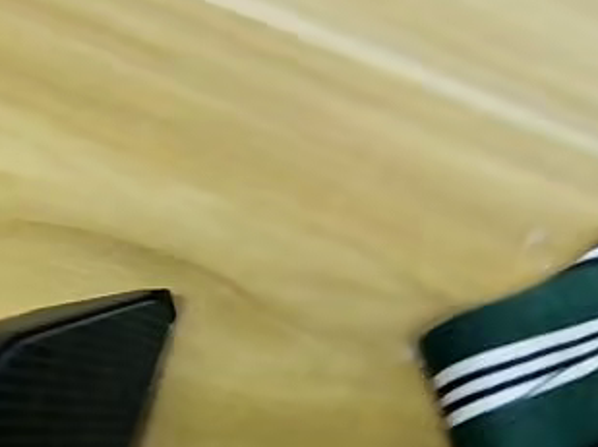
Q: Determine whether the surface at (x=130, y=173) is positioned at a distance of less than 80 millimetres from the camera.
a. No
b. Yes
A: a
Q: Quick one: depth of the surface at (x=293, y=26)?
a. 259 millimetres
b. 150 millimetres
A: b
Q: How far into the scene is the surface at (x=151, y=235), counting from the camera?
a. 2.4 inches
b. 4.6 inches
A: b
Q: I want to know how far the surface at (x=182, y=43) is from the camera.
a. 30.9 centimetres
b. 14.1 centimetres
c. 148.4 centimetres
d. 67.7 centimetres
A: b
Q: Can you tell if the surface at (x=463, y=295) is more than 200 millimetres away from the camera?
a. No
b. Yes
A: a
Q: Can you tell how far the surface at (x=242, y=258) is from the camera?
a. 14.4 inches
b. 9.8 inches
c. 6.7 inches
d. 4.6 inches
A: d
